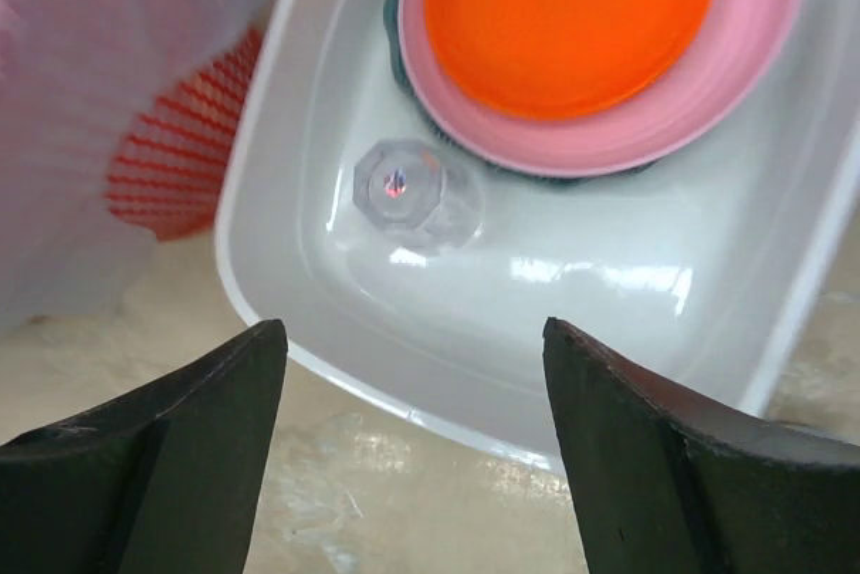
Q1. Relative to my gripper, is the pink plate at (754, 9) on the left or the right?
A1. Right.

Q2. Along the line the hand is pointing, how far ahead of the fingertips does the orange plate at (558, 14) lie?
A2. Approx. 21.3 centimeters.

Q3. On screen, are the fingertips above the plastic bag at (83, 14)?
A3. No.

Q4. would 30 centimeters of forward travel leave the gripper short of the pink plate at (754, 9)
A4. No.

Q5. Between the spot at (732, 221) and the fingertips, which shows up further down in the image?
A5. The fingertips.

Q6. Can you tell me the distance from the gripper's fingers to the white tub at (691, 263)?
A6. Approx. 21.7 centimeters.

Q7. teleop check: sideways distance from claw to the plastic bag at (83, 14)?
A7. 11.0 centimeters to the left.

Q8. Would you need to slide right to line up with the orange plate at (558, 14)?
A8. Yes.

